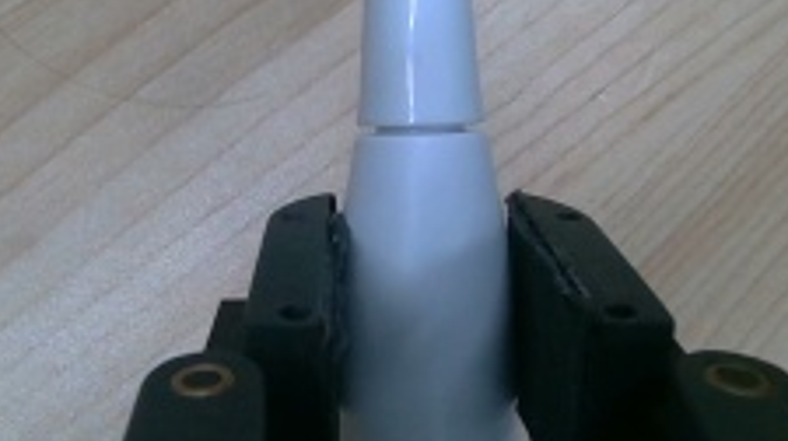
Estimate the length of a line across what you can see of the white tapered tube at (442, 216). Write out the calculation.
Real size ≈ 1.9 cm
Opposite edges: (347, 219), (501, 215)
Apparent size = sqrt((501 - 347)^2 + (219 - 215)^2) = 154 px
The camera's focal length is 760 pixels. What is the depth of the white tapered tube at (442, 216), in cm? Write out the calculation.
Depth = focal length * real size / apparent size = 760 * 1.9 / 154 = 9.4 cm
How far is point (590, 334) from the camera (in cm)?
7.4
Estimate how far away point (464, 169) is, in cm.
9.0
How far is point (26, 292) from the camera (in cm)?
14.0
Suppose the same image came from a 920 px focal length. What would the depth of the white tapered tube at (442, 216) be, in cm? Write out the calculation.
Depth = focal length * real size / apparent size = 920 * 1.9 / 154 = 11.4 cm
